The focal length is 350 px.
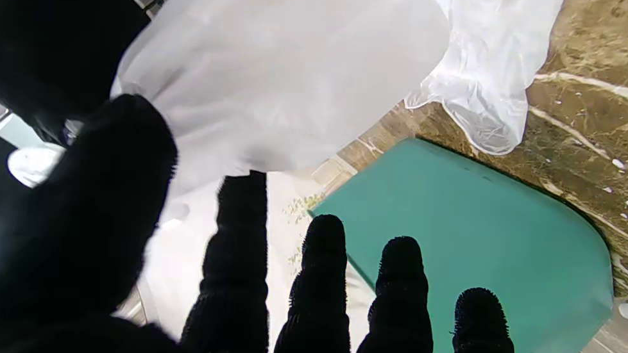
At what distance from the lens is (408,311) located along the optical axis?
0.107 m

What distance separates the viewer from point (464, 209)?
28.6 centimetres

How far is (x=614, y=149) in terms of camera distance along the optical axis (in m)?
0.199

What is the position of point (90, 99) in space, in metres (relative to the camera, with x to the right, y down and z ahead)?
(-0.086, -0.029, 0.128)

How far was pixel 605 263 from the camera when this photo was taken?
0.254 metres

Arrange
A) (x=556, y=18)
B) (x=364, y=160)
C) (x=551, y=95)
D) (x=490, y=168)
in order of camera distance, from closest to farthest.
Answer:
1. (x=556, y=18)
2. (x=551, y=95)
3. (x=490, y=168)
4. (x=364, y=160)

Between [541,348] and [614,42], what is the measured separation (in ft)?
0.629

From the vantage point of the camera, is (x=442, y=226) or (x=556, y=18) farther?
(x=442, y=226)

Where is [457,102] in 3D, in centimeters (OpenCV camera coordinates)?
(10.4, -5.3, 26.5)

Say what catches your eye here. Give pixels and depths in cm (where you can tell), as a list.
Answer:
- glove [292, 57]
- container [470, 230]: 27.2 cm

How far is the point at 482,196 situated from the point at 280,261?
0.620 metres

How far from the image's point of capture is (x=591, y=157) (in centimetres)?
21.7

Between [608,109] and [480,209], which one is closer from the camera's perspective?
[608,109]

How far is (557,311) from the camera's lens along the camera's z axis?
239mm

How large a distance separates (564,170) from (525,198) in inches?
1.48

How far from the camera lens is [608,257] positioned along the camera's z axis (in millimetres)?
256

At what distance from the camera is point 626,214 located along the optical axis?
0.741ft

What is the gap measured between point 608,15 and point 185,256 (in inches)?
38.92
